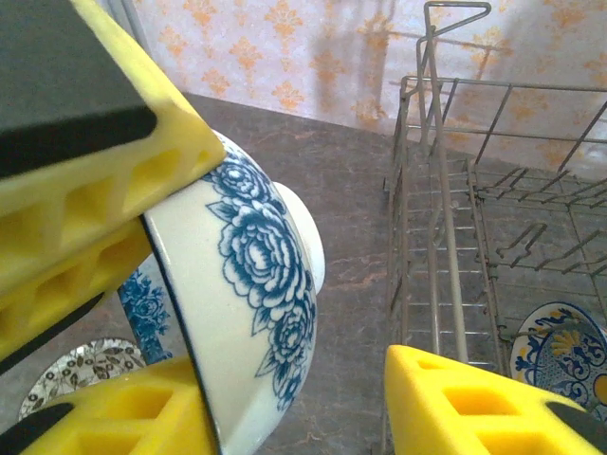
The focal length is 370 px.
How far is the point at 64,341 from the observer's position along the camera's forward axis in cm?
40.9

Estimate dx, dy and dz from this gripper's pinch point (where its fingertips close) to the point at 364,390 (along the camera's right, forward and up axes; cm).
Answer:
(5.7, 27.8, -13.2)

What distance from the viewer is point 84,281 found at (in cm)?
6.7

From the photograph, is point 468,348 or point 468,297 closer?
point 468,348

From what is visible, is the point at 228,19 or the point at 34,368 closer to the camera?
the point at 34,368

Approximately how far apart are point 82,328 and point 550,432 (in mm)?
474

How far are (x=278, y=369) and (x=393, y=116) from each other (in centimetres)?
56.5

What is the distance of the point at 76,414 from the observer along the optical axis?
2.39 inches

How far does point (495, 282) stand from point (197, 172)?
0.444m

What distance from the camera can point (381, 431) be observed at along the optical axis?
34.5 centimetres

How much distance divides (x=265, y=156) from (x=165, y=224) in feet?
1.756

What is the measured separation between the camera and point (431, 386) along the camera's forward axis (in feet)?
0.230

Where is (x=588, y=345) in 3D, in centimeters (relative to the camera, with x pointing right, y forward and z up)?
(24.4, 31.9, -10.5)

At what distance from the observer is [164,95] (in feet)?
0.171

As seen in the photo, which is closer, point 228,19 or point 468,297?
point 468,297

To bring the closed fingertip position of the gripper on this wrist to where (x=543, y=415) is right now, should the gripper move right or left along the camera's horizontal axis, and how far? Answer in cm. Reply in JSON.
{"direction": "right", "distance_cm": 3.9}

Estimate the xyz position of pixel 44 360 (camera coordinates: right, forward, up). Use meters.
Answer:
(-0.285, 0.397, -0.148)

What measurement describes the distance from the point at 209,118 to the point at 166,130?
2.132 feet

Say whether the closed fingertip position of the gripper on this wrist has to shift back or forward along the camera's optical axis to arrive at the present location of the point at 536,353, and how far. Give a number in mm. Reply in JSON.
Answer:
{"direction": "forward", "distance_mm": 254}

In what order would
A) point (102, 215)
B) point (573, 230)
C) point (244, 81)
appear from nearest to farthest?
point (102, 215), point (573, 230), point (244, 81)

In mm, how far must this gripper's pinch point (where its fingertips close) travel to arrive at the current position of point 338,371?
315

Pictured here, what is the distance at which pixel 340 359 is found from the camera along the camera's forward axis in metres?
0.391

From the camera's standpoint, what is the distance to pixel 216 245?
7.5 cm

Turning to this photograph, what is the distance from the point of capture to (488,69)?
19.22 inches

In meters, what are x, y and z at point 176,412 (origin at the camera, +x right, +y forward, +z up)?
(-0.022, 0.063, -0.032)

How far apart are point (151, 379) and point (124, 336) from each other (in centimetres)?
39.3

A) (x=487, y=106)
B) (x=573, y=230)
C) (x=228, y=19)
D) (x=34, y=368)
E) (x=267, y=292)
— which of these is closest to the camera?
(x=267, y=292)
